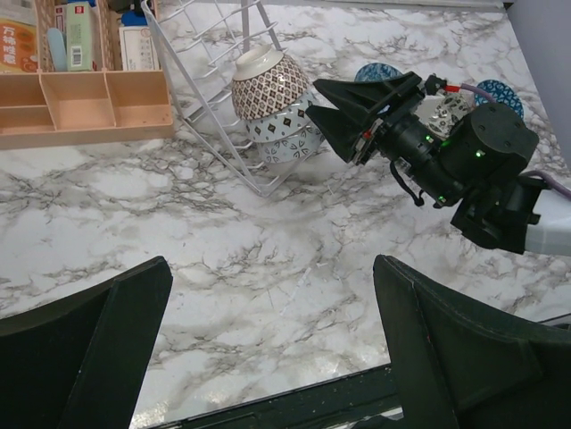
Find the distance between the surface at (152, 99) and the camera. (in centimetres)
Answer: 56.5 cm.
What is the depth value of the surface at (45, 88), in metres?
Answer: Close to 0.477 m.
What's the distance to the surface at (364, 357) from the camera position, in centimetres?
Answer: It's 55.5 cm away.
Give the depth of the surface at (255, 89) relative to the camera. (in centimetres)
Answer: Its depth is about 43.8 cm.
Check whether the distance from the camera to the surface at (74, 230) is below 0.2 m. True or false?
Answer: false
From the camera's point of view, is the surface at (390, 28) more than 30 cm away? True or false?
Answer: true
